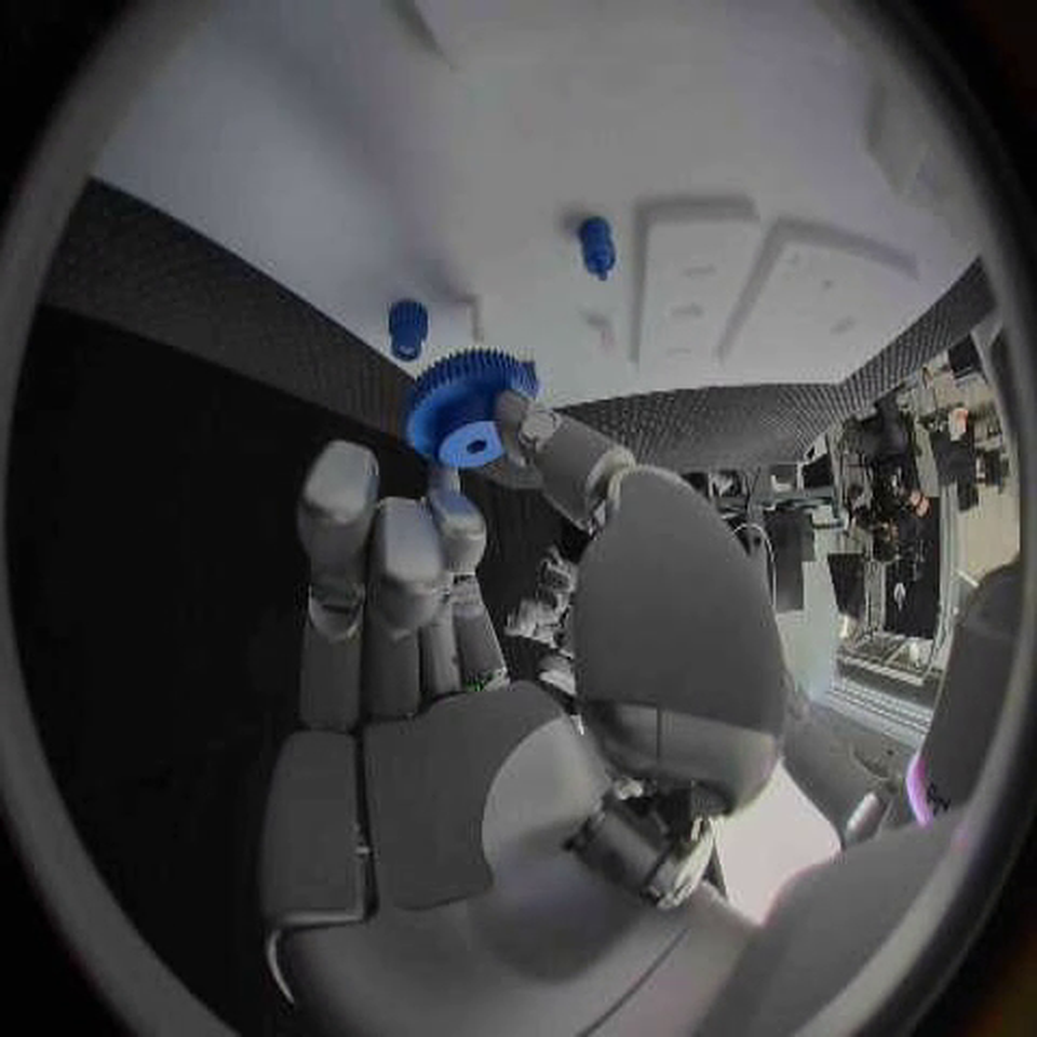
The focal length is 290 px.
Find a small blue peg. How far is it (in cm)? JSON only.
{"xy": [405, 329], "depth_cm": 13.4}
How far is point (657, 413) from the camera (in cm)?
29.5
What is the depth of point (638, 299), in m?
0.133
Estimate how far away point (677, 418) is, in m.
0.304
